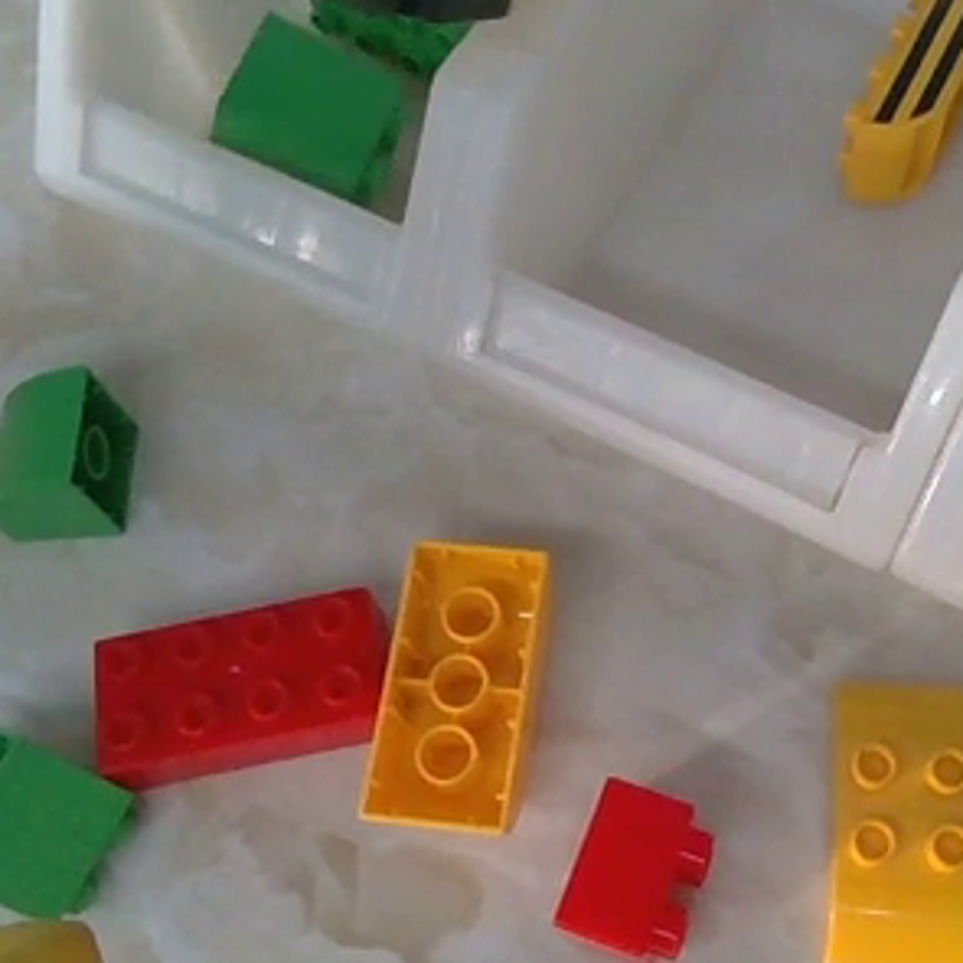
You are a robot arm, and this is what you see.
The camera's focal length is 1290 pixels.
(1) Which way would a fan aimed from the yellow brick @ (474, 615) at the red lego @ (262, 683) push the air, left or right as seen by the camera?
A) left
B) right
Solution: A
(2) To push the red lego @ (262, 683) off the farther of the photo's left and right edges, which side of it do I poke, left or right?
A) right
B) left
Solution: B
